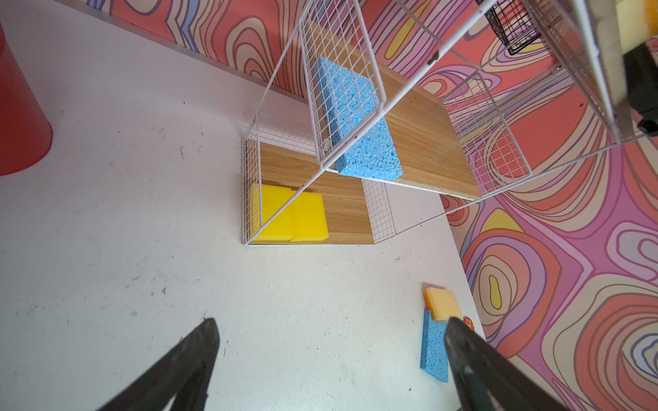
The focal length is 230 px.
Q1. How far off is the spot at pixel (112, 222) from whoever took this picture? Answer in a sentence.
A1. In camera coordinates, the spot at pixel (112, 222) has a depth of 29.6 centimeters.

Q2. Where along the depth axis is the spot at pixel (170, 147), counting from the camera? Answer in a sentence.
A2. Looking through the camera, the spot at pixel (170, 147) is about 37.0 centimeters away.

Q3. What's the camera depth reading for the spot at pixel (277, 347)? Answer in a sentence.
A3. From the lens, the spot at pixel (277, 347) is about 35.5 centimeters away.

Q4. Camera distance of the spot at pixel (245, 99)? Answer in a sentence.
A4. The spot at pixel (245, 99) sits 49.3 centimeters from the camera.

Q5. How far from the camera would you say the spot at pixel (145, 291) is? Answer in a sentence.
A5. The camera is separated from the spot at pixel (145, 291) by 29.1 centimeters.

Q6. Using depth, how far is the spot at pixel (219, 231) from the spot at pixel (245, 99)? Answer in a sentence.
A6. A string stretched from the spot at pixel (219, 231) to the spot at pixel (245, 99) would measure 28.1 centimeters.

